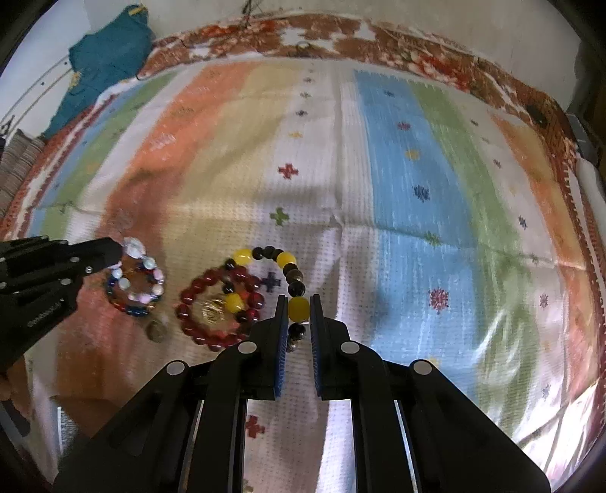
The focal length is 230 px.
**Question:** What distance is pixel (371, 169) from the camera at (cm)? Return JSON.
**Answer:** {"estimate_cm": 22.9}

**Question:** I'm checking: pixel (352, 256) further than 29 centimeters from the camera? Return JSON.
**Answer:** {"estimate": false}

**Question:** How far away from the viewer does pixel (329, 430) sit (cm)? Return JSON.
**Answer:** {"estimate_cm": 12.6}

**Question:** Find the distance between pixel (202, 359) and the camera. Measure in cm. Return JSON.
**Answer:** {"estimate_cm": 15.3}

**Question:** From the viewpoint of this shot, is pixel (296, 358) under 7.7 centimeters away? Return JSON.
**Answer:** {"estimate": false}

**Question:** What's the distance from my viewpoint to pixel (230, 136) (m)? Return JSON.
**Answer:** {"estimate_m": 0.255}

